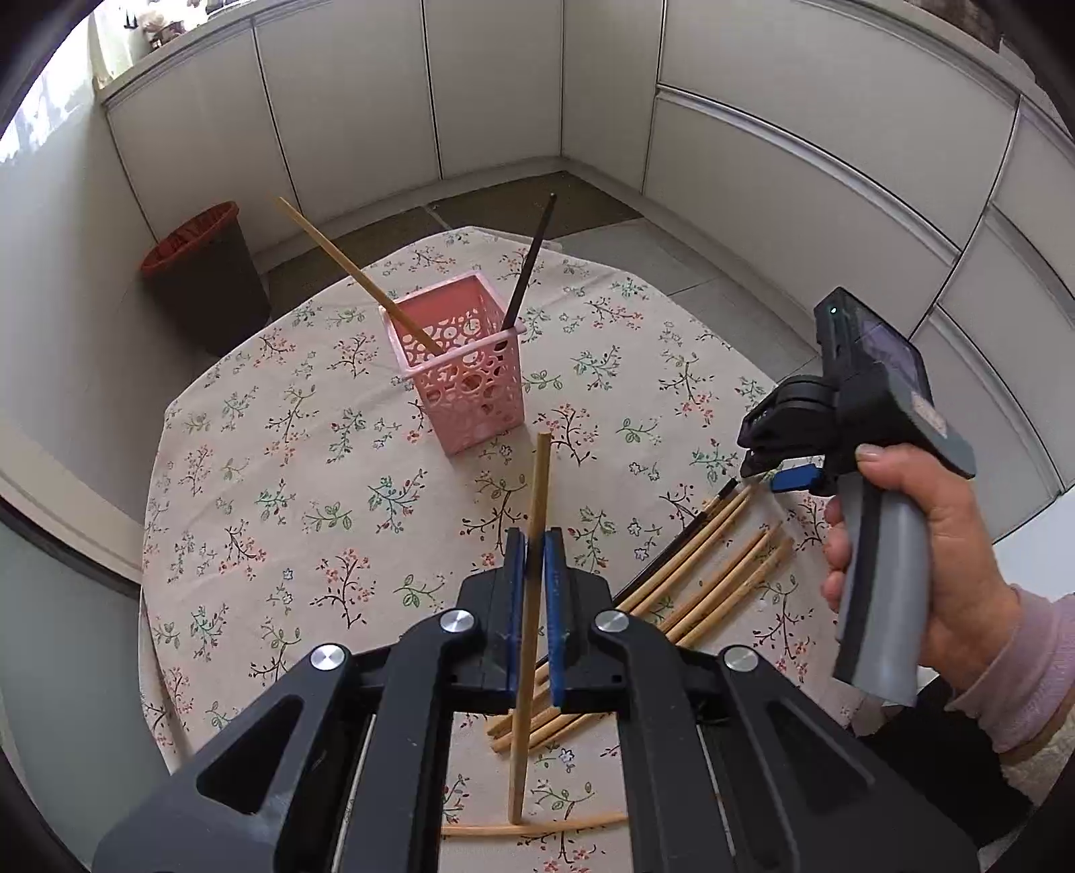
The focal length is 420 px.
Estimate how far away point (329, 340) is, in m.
0.374
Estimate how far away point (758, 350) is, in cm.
74.7
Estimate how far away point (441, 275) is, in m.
0.424
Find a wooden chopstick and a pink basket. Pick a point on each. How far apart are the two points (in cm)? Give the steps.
Wooden chopstick: at (427, 340), depth ≈ 26.9 cm
Pink basket: at (468, 386), depth ≈ 26.8 cm
Offset in the image plane ≈ 4.4 cm
Depth offset = 26.9 − 26.8 = 0.1 cm
Straight-line distance = √(offset in the image plane² + depth offset²) = √(4.4² + 0.1²) = 4.4 cm
